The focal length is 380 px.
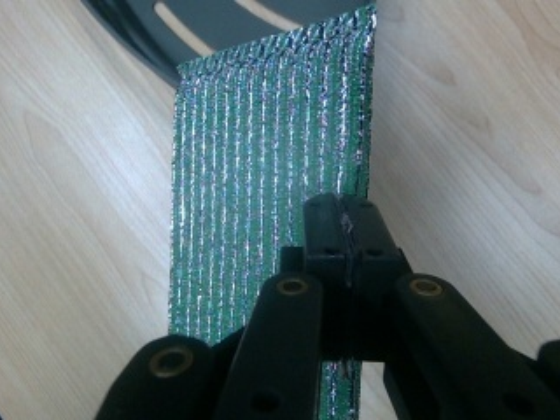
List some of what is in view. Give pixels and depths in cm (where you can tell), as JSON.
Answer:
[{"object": "pouch", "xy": [270, 149]}, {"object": "rack", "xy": [217, 21], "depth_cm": 23.7}]

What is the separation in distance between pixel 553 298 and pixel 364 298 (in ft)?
0.674

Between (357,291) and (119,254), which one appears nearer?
(357,291)

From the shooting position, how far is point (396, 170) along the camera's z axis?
0.227 metres

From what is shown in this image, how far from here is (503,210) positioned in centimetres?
22.1

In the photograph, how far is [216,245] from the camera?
174 mm

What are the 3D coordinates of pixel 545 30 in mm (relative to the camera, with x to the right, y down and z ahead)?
(160, -108, 220)

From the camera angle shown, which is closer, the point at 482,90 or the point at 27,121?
the point at 482,90

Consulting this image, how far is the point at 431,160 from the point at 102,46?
0.217 m

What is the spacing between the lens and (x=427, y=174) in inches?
8.88

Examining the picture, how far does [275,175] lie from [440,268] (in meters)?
0.128

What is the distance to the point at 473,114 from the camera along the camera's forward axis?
22.4 centimetres

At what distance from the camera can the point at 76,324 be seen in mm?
243

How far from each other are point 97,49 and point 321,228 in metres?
0.225

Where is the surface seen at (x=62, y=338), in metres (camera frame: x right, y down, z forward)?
(-0.136, 0.081, 0.244)

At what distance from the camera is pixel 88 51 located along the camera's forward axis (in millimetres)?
245

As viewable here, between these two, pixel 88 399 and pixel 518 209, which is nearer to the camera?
pixel 518 209

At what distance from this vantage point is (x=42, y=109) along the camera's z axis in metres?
0.248
